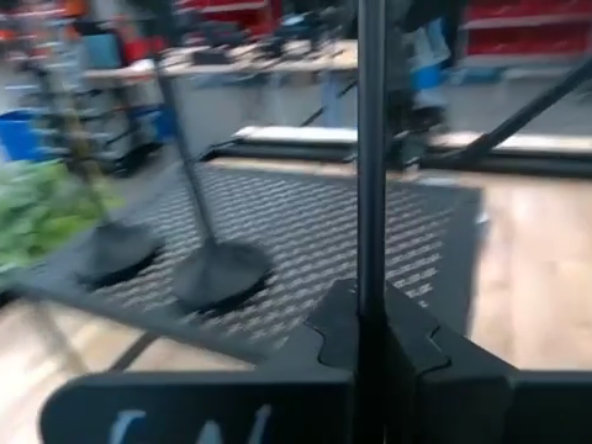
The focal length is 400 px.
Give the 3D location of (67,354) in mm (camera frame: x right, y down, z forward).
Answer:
(-237, 138, 430)

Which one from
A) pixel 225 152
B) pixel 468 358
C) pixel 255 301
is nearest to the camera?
pixel 468 358

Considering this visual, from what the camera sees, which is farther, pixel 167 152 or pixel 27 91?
pixel 167 152

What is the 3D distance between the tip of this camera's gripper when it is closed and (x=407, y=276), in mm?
162

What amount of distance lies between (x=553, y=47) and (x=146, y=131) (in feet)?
10.83

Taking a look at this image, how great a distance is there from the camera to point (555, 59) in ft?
10.26

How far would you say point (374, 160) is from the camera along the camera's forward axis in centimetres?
8.0

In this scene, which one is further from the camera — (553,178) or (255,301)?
(553,178)

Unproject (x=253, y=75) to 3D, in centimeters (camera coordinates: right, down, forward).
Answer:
(-21.2, -74.2, 205.2)

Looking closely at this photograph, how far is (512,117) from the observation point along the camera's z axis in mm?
573

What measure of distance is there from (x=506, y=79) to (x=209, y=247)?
3.88m

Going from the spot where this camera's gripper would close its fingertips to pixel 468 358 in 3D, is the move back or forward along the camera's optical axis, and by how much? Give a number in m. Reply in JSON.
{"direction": "back", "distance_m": 0.048}

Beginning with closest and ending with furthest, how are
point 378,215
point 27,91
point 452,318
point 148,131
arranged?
point 378,215 < point 452,318 < point 27,91 < point 148,131

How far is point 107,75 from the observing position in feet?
7.80

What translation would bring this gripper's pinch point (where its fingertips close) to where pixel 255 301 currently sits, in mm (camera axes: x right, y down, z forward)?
(-44, 31, 149)

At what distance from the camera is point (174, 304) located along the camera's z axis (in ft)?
0.87

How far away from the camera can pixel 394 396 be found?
0.240ft

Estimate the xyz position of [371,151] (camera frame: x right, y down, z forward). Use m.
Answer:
(0.015, -0.014, 0.080)

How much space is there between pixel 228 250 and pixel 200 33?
2445 millimetres

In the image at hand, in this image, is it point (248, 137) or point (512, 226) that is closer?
point (512, 226)

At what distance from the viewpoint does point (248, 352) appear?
0.22m

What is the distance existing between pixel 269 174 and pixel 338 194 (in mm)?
91

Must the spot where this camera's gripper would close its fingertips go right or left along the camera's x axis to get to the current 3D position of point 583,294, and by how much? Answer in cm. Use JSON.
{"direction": "right", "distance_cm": 29.0}

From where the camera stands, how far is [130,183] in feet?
9.21

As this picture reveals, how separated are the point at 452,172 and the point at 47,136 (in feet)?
9.53

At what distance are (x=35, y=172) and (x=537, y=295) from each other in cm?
56.2

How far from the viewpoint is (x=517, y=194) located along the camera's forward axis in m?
0.59
